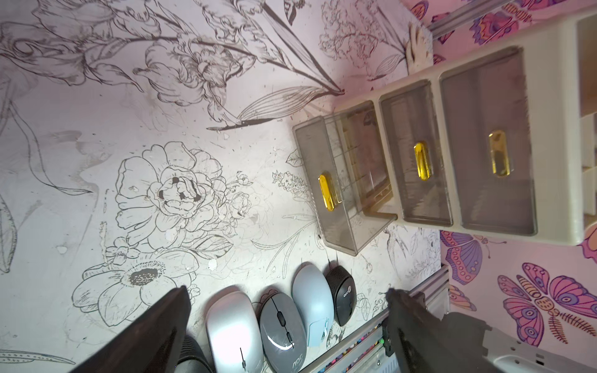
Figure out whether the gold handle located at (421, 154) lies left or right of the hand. right
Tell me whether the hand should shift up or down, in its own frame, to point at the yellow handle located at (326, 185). down
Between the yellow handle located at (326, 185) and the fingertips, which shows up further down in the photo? the fingertips
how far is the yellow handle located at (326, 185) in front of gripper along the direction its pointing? roughly 0.193 metres
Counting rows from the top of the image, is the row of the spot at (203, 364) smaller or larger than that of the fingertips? larger
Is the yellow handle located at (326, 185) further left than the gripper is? no
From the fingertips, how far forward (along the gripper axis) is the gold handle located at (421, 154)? roughly 0.184 metres
